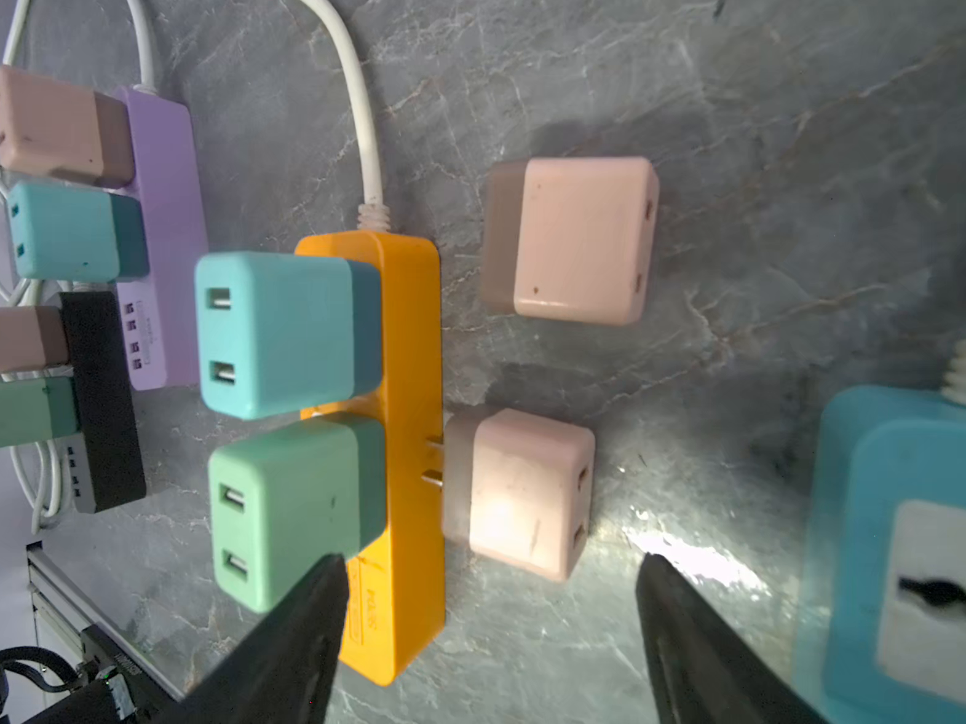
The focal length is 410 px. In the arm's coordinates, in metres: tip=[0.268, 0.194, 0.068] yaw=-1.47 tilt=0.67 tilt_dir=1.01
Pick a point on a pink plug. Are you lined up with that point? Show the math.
Pink plug: pixel (523, 491)
Spot straight below the gripper: (540, 519)
Offset right in the image ≈ -0.005 m
Offset up in the image ≈ 0.007 m
Image right, in the arm's axes = (cos(yaw), sin(yaw)) = (cos(-1.47), sin(-1.47)) = (0.101, -0.995)
Image up, in the arm's axes = (-sin(yaw), cos(yaw)) = (0.995, 0.101)
Move = offset right × image right + offset up × image up = -0.005 × (0.101, -0.995) + 0.007 × (0.995, 0.101) = (0.006, 0.006) m
Target = tip + move = (0.268, 0.194) + (0.006, 0.006) = (0.274, 0.200) m
Distance to move = √(0.006² + 0.006²) = 0.008 m
Lined up (within 0.02 m)? 0.008 < 0.02, so yes
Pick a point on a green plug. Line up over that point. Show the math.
Green plug: pixel (289, 503)
Spot straight below the gripper: (540, 519)
Offset right in the image ≈ -0.056 m
Offset up in the image ≈ 0.008 m
Image right, in the arm's axes = (cos(yaw), sin(yaw)) = (cos(-1.47), sin(-1.47)) = (0.101, -0.995)
Image up, in the arm's axes = (-sin(yaw), cos(yaw)) = (0.995, 0.101)
Move = offset right × image right + offset up × image up = -0.056 × (0.101, -0.995) + 0.008 × (0.995, 0.101) = (0.002, 0.057) m
Target = tip + move = (0.268, 0.194) + (0.002, 0.057) = (0.270, 0.251) m
Distance to move = √(0.002² + 0.057²) = 0.057 m
Lined up before moving (within 0.02 m)? 0.057 ≥ 0.02, so no
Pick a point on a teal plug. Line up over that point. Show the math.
Teal plug: pixel (277, 331)
Spot straight below the gripper: (540, 519)
Offset right in the image ≈ -0.055 m
Offset up in the image ≈ 0.052 m
Image right, in the arm's axes = (cos(yaw), sin(yaw)) = (cos(-1.47), sin(-1.47)) = (0.101, -0.995)
Image up, in the arm's axes = (-sin(yaw), cos(yaw)) = (0.995, 0.101)
Move = offset right × image right + offset up × image up = -0.055 × (0.101, -0.995) + 0.052 × (0.995, 0.101) = (0.046, 0.060) m
Target = tip + move = (0.268, 0.194) + (0.046, 0.060) = (0.314, 0.254) m
Distance to move = √(0.046² + 0.060²) = 0.076 m
Lined up before moving (within 0.02 m)? 0.076 ≥ 0.02, so no
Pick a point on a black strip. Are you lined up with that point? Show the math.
Black strip: pixel (102, 402)
Spot straight below the gripper: (540, 519)
Offset right in the image ≈ -0.370 m
Offset up in the image ≈ -0.011 m, after correcting for the viewing angle (in raw pixels, the point is above the landing spot)
Image right, in the arm's axes = (cos(yaw), sin(yaw)) = (cos(-1.47), sin(-1.47)) = (0.101, -0.995)
Image up, in the arm's axes = (-sin(yaw), cos(yaw)) = (0.995, 0.101)
Move = offset right × image right + offset up × image up = -0.370 × (0.101, -0.995) + (-0.011) × (0.995, 0.101) = (-0.048, 0.367) m
Target = tip + move = (0.268, 0.194) + (-0.048, 0.367) = (0.220, 0.561) m
Distance to move = √((-0.048)² + 0.367²) = 0.370 m
Lined up (within 0.02 m)? 0.370 ≥ 0.02, so no
